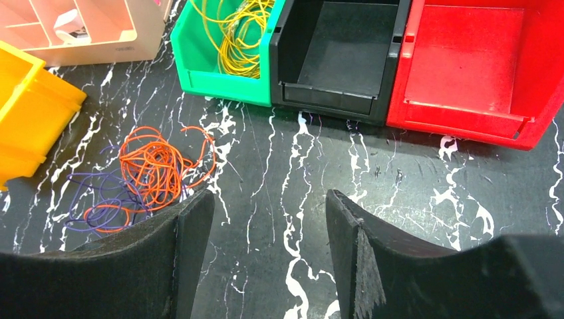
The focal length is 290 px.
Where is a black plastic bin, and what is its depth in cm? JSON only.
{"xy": [335, 41], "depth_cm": 35.1}
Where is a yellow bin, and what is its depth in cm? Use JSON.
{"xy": [42, 101], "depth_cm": 38.8}
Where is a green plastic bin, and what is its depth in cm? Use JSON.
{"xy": [204, 81], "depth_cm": 33.6}
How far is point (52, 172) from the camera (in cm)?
41.3
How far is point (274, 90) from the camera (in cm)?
30.3
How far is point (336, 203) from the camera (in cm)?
12.2
